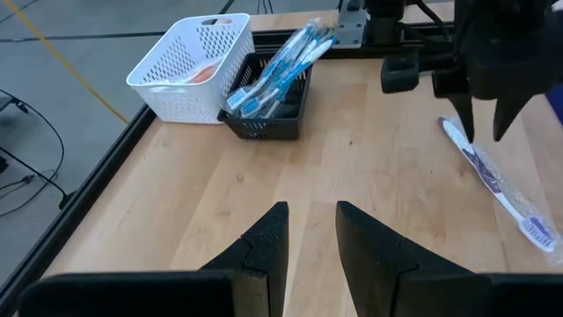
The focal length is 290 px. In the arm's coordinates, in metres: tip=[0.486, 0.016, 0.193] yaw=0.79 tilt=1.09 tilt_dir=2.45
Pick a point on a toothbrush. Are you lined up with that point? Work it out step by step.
Toothbrush: pixel (497, 180)
Spot straight below the gripper: below the picture
Error right in the picture ≈ 0.188 m
Error up in the picture ≈ 0.127 m
Picture right, in the arm's axes = (cos(yaw), sin(yaw)) = (cos(0.79), sin(0.79)) = (0.704, 0.710)
Picture up, in the arm's axes = (-sin(yaw), cos(yaw)) = (-0.710, 0.704)
Move = error right · picture right + error up · picture up = 0.188 · (0.704, 0.710) + 0.127 · (-0.710, 0.704) = (0.042, 0.223) m
New position = tip + move = (0.486, 0.016) + (0.042, 0.223) = (0.528, 0.239) m
Distance to move = √(0.042² + 0.223²) = 0.227 m
Lined up (within 0.02 m)? 0.227 ≥ 0.02, so no
